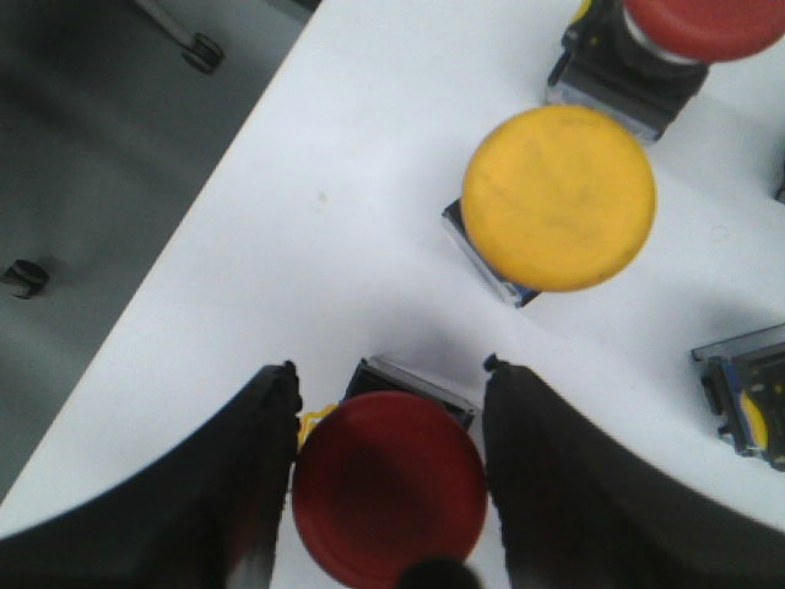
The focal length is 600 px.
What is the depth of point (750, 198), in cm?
19.1
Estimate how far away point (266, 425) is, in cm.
10.1
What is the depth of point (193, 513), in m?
0.068
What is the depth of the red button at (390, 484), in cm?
11.3
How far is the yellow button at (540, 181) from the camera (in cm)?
11.9
